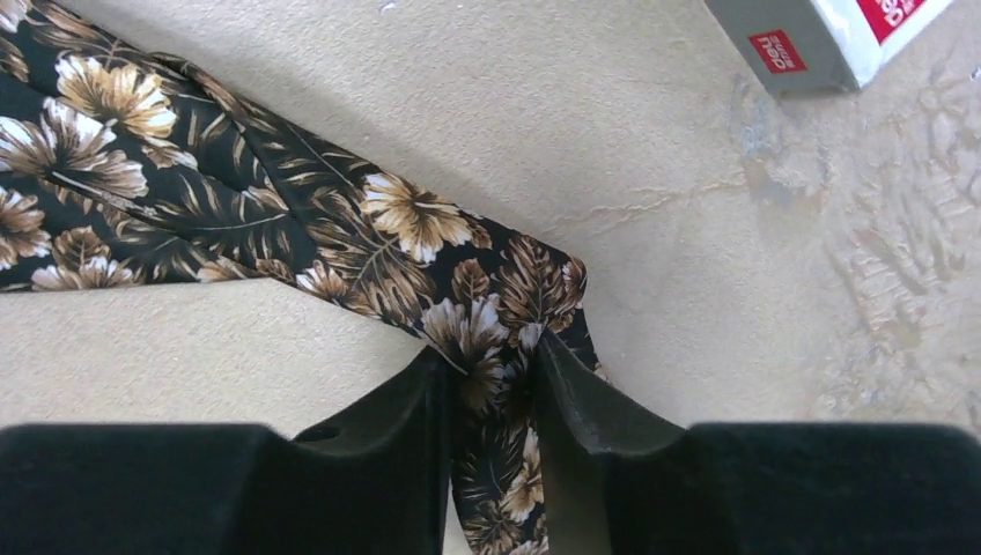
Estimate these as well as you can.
To line up with the box at (816, 45), the gripper must shift right.
In the left-right direction, the fabric at (168, 187) is displaced from the claw by 7 cm left.
The along-axis distance from the fingertips to the box at (816, 45) works out to 3 cm.
